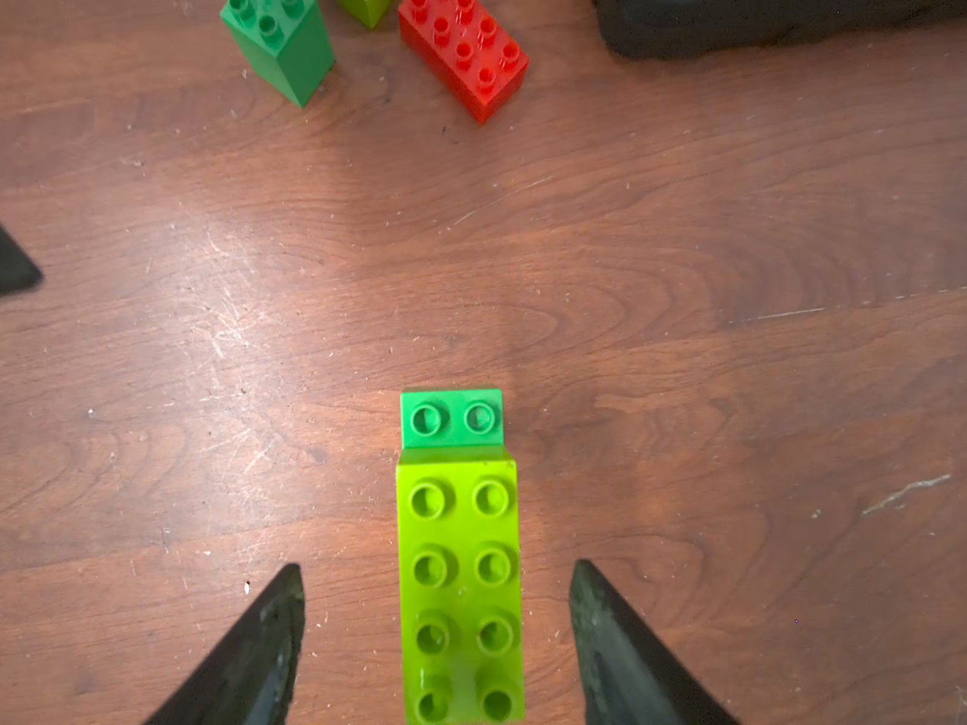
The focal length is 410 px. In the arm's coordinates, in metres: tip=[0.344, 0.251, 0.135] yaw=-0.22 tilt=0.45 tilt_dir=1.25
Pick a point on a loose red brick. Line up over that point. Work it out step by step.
Loose red brick: pixel (462, 55)
Going straight down, the gripper lands at: (441, 562)
Gap right in the picture ≈ 0.015 m
Gap up in the picture ≈ 0.190 m
Picture right, in the arm's axes = (cos(yaw), sin(yaw)) = (cos(-0.22), sin(-0.22)) = (0.976, -0.218)
Picture up, in the arm's axes = (-sin(yaw), cos(yaw)) = (0.218, 0.976)
Move = gap right × picture right + gap up × picture up = 0.015 × (0.976, -0.218) + 0.190 × (0.218, 0.976) = (0.056, 0.182) m
Target = tip + move = (0.344, 0.251) + (0.056, 0.182) = (0.400, 0.433) m
Length of the move = √(0.056² + 0.182²) = 0.190 m
Lined up before moving (within 0.02 m)? 0.190 ≥ 0.02, so no
